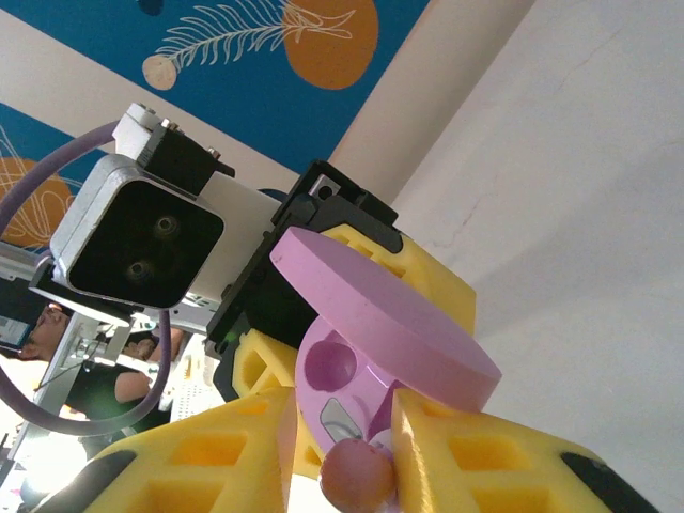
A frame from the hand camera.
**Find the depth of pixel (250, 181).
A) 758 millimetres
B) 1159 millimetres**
A

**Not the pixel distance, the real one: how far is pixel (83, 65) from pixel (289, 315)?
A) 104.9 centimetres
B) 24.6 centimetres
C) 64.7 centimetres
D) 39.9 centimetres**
C

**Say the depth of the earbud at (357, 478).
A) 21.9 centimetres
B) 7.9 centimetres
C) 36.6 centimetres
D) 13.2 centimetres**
B

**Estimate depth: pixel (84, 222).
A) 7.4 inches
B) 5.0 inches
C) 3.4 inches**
B

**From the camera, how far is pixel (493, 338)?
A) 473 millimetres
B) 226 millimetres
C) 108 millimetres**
A

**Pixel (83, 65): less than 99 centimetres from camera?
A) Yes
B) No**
A

